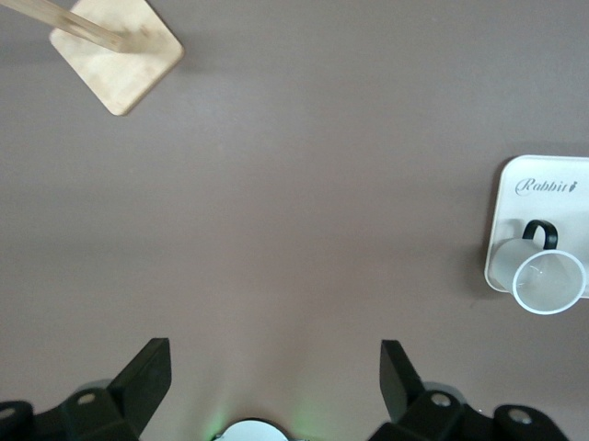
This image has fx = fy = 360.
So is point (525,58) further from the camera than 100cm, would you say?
Nope
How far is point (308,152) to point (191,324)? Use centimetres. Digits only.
38.2
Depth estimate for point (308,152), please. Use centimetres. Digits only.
57.1
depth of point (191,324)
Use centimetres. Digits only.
66.3
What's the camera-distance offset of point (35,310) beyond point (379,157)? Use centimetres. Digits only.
12.9
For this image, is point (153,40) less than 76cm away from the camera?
Yep
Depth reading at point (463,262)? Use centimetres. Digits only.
58.7
